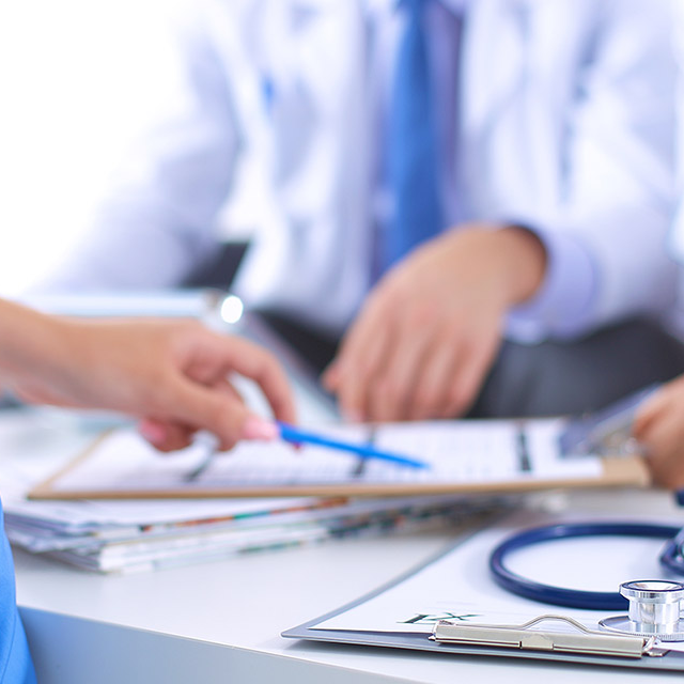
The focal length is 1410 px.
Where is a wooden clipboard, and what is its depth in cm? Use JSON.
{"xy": [323, 488], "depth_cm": 69.9}
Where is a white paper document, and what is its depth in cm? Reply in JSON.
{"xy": [339, 467], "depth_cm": 75.6}
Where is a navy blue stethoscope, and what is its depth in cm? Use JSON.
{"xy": [678, 560], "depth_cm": 59.8}
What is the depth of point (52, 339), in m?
0.724
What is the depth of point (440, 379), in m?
0.964
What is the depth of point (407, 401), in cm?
97.3
